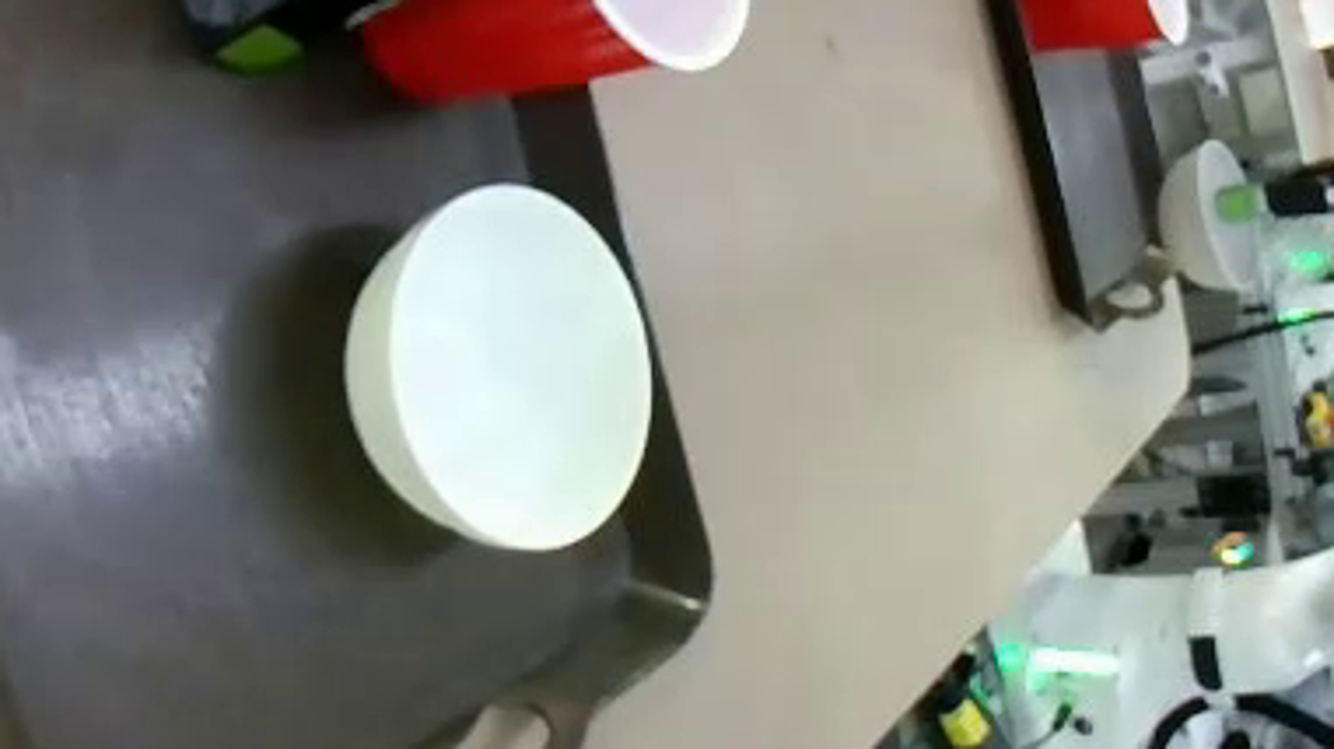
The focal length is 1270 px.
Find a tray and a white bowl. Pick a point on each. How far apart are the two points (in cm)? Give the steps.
Tray: at (113, 239), depth ≈ 32.5 cm
White bowl: at (495, 344), depth ≈ 38.0 cm
Offset in the image plane ≈ 10.5 cm
Depth offset = 38.0 - 32.5 = 5.5 cm
Distance = sqrt(offset in the image plane^2 + depth offset^2) = sqrt(10.5^2 + 5.5^2) = 11.9 cm
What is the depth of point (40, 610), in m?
0.294
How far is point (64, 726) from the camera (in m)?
0.294
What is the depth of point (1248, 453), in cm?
271.2
